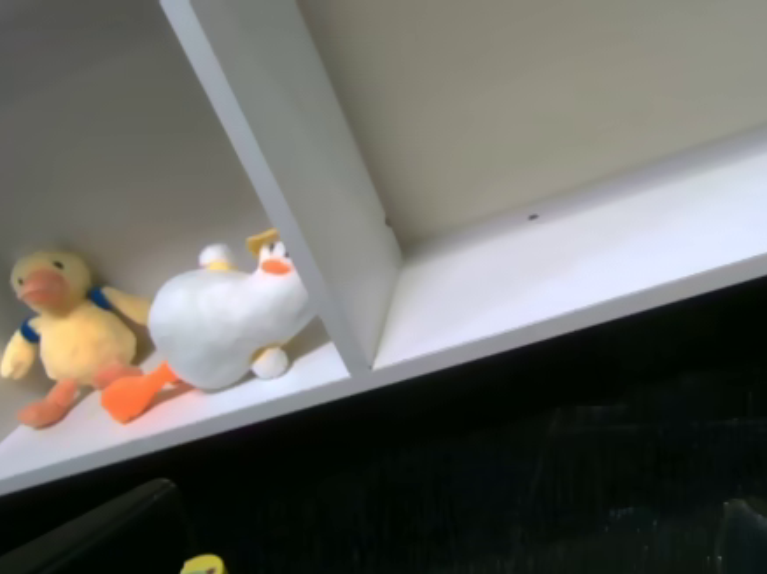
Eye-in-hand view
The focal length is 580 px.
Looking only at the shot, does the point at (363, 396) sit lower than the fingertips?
no
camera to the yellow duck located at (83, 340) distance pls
424 millimeters
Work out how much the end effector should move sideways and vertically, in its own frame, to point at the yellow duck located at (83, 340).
286 millimeters to the left and 140 millimeters down
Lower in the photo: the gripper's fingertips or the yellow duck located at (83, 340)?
the gripper's fingertips
